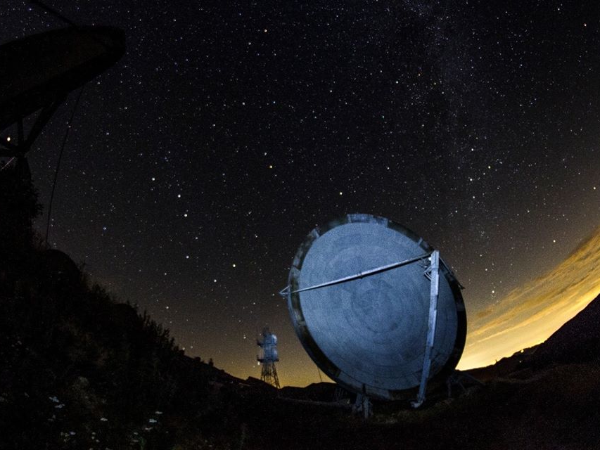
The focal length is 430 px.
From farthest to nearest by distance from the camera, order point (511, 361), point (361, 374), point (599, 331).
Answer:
point (511, 361) → point (599, 331) → point (361, 374)

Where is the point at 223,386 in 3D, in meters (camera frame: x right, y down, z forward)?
(-2.48, 5.26, 14.02)

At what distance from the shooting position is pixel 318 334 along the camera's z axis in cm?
1339

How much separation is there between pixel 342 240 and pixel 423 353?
4.61m

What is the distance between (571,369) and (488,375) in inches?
453

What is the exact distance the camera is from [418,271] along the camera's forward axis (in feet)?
49.9

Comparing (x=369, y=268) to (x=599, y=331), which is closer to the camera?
(x=369, y=268)

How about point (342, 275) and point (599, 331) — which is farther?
point (599, 331)

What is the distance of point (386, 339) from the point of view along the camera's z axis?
556 inches

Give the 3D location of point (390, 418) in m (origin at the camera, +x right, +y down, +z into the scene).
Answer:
(2.83, 6.06, 13.43)

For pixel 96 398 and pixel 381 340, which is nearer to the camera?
pixel 96 398

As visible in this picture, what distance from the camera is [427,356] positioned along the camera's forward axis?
12426mm

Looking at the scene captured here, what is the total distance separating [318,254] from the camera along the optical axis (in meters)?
14.2

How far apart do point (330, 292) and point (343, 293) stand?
19.8 inches

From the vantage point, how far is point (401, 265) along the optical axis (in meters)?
14.8

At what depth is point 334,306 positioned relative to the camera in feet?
45.7

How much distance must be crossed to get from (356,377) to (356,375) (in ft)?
0.23

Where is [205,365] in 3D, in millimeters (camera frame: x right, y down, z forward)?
(-3662, 5445, 16686)

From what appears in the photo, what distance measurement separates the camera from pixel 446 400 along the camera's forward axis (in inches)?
560

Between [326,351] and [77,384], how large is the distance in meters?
7.51

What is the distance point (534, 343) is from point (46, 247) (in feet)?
91.1

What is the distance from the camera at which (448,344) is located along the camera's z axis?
14736 millimetres

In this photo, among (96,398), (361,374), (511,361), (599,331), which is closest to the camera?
(96,398)
